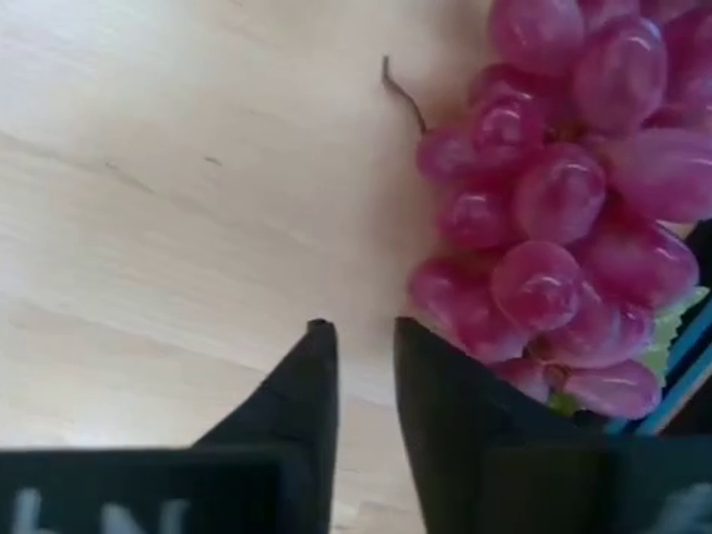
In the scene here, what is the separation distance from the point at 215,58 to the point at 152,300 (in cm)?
7.3

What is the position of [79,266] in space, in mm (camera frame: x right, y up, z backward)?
(-81, 0, -132)

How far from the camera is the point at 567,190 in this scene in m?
0.103

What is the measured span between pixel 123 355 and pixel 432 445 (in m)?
0.111

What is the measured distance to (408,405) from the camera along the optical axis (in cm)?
8.8

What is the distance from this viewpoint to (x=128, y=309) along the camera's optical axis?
141 millimetres

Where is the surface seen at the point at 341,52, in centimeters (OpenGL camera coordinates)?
(-0.4, 5.6, -12.6)

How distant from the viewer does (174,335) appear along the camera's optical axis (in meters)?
0.148

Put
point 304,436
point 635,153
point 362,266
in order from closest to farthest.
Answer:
1. point 304,436
2. point 635,153
3. point 362,266

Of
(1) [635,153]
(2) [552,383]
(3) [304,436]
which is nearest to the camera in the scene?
(3) [304,436]

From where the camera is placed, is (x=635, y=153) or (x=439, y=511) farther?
(x=635, y=153)

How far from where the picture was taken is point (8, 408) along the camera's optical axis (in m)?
0.145

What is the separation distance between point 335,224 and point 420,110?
0.040 metres

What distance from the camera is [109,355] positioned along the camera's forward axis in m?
0.145

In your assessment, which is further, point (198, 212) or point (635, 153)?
point (198, 212)

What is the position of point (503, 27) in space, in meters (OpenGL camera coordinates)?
(0.032, 0.053, -0.108)

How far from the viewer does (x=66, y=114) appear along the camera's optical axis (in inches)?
4.58

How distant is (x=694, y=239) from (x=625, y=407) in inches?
3.12

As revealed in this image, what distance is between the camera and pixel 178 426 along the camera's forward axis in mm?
162

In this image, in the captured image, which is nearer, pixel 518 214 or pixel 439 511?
pixel 439 511

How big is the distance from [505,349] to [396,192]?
56 millimetres

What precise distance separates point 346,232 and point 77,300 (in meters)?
0.084

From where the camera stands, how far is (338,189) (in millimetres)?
141
